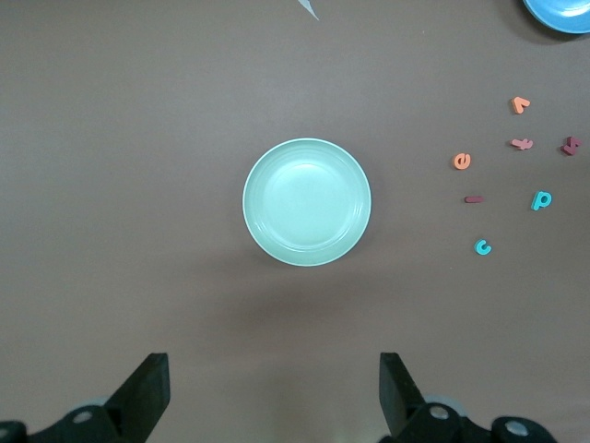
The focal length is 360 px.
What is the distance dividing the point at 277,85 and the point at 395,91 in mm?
182

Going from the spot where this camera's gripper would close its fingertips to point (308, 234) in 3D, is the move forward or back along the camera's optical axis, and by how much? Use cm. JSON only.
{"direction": "forward", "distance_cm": 41.2}

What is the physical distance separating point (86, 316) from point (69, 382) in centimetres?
12.9

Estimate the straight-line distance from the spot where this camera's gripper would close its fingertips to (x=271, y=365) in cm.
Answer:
49.2

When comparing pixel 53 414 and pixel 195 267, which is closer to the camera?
pixel 195 267

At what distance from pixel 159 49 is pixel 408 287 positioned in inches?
21.39

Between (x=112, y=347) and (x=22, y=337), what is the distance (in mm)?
149

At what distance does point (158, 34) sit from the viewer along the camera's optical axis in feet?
1.727

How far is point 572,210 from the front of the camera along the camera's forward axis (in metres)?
0.588

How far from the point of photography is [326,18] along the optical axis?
0.529 metres

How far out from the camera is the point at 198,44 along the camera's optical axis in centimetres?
53.0

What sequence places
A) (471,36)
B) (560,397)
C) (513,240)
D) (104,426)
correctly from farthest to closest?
(560,397) → (513,240) → (471,36) → (104,426)

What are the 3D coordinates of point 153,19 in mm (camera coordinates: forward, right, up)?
(523, -213, 304)

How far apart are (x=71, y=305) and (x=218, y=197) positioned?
308 millimetres

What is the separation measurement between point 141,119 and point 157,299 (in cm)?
29.0

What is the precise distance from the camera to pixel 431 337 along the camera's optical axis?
61.8 cm

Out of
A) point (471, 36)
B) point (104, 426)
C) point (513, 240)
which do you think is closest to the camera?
point (104, 426)

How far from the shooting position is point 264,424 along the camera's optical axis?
0.639 metres

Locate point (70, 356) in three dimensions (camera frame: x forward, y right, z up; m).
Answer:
(0.608, -0.391, -0.225)

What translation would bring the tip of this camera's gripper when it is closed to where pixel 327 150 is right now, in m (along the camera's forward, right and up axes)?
(0.382, 0.056, 0.176)

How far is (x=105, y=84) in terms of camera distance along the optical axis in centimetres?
53.6

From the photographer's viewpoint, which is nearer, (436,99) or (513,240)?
(436,99)

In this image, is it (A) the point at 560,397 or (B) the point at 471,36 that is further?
(A) the point at 560,397

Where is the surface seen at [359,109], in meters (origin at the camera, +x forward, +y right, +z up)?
(0.552, 0.095, 0.180)

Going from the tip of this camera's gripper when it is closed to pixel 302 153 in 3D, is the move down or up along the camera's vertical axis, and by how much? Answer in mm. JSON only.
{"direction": "up", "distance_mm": 173}

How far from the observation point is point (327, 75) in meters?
0.542

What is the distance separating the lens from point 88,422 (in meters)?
0.100
